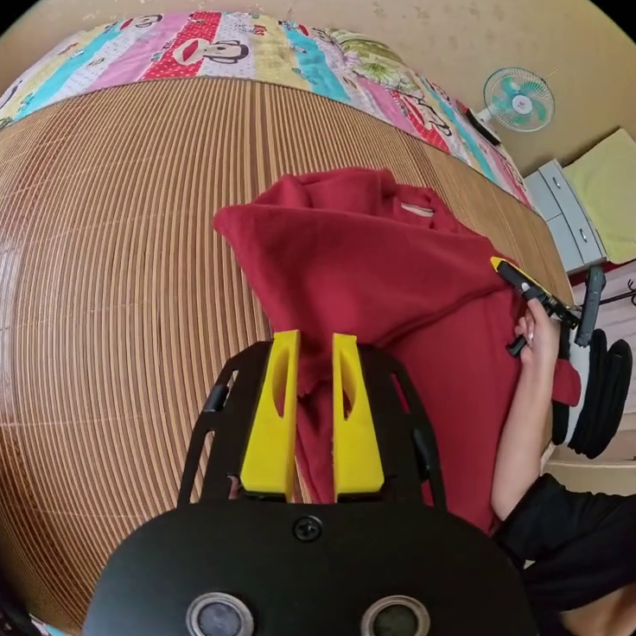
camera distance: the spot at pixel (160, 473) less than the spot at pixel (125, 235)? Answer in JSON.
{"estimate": true}
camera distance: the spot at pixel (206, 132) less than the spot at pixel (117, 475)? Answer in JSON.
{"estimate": false}
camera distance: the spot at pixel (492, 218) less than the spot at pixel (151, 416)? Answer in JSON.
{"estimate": false}
